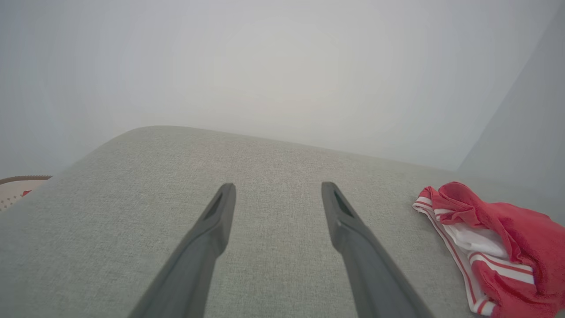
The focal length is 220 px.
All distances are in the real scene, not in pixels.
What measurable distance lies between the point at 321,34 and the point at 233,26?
0.758 feet

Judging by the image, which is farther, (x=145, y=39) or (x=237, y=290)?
(x=145, y=39)

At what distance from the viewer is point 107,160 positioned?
0.35 metres

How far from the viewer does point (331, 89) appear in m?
0.64

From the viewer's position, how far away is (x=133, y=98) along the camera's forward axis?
0.66 meters

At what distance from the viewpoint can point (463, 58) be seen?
58.8cm

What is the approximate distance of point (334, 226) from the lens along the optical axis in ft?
0.26

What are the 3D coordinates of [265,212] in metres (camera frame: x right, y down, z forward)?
(-0.022, 0.077, 0.277)

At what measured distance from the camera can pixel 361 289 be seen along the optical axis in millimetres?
61

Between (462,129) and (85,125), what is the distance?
124.4 cm

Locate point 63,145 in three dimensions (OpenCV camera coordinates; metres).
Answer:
(-0.775, -0.020, 0.737)

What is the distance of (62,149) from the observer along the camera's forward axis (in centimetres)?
74.3

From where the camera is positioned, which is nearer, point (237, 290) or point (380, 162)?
point (237, 290)

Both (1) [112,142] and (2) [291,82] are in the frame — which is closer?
(1) [112,142]

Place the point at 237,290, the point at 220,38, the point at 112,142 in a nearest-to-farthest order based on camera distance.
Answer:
the point at 237,290, the point at 112,142, the point at 220,38

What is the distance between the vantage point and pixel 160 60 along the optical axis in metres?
0.60

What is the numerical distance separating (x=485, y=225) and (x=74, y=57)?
97.8 centimetres

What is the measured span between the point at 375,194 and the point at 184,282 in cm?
33.3

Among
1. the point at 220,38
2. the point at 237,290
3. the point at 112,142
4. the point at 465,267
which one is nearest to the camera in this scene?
the point at 237,290

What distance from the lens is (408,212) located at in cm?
31.8

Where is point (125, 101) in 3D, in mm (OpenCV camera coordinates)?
(-486, -155, 662)

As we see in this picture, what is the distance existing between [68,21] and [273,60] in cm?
56.4

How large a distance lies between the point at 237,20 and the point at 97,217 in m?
0.52
